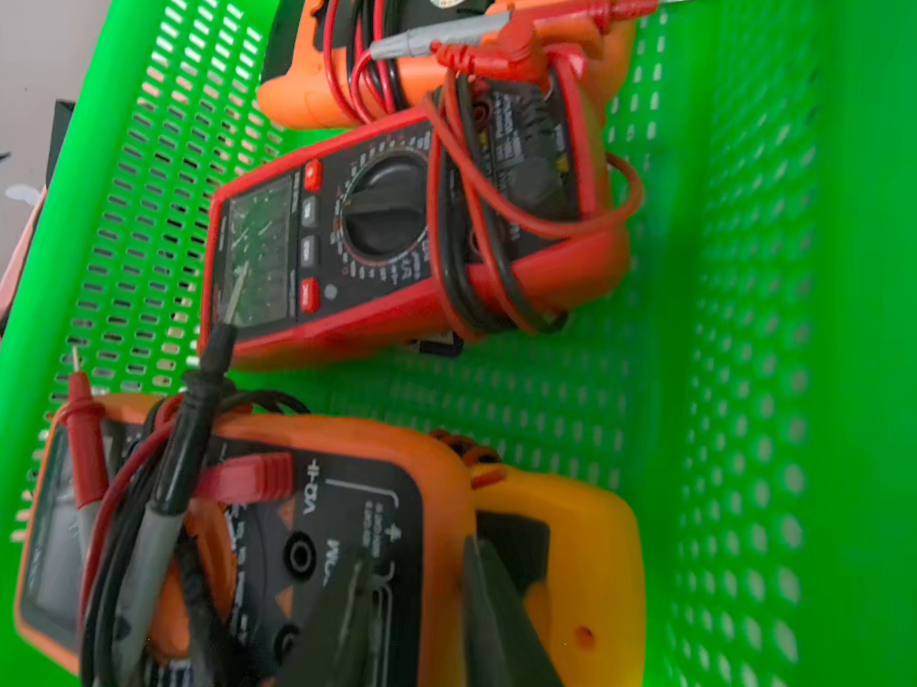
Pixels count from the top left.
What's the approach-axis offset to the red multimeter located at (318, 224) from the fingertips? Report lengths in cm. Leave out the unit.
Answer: 10.0
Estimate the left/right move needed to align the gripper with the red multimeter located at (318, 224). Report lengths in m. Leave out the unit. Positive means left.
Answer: +0.036
